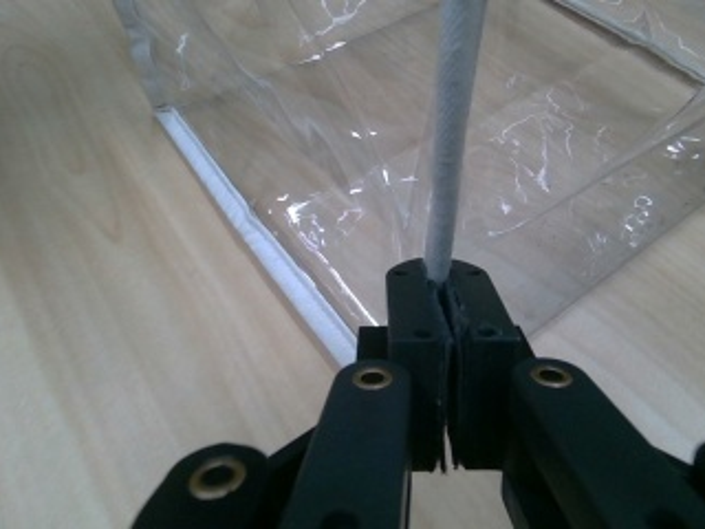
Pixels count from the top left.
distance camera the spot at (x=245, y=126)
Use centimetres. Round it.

24 cm

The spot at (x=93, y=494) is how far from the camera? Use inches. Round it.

6 in

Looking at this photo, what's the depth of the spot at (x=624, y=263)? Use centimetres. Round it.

18 cm

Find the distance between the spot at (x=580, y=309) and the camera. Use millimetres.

175 mm

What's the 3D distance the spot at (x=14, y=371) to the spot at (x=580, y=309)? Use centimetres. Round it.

21 cm

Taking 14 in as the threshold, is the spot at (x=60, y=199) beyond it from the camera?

no

